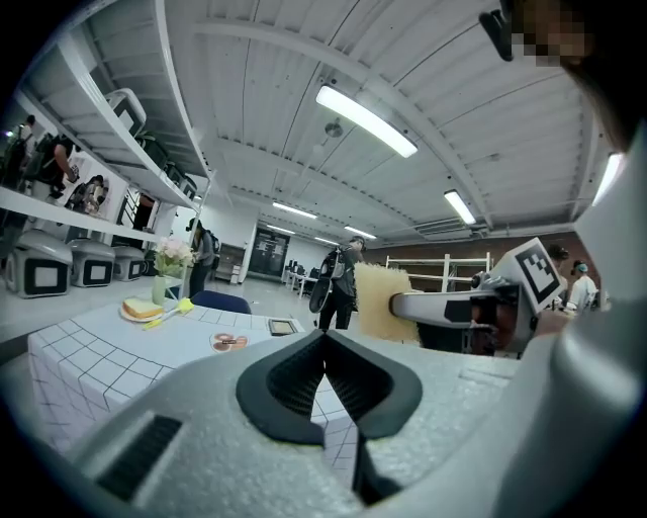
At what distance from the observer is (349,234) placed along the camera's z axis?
518.9 cm

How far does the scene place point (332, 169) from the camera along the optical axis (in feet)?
8.784

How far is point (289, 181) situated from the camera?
3322mm

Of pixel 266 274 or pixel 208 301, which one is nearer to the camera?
pixel 208 301

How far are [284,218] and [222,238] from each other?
6.984ft

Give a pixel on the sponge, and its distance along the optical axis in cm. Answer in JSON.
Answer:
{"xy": [385, 301], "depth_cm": 15.0}

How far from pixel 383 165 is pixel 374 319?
279.7 centimetres

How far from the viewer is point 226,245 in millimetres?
4434

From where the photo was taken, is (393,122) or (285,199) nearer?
(393,122)

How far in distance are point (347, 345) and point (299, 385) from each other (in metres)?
0.038

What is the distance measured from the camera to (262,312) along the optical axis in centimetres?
291.5

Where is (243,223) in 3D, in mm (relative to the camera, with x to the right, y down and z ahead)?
(-2638, -1052, 4583)

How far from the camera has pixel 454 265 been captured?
3321mm

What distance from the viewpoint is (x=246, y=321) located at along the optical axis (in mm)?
610

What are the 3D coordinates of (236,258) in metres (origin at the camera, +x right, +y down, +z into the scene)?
(-2.832, 0.104, 4.516)

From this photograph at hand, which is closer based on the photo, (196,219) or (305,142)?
(196,219)

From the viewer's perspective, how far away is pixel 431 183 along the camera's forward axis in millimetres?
2294

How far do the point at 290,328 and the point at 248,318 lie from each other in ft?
0.698
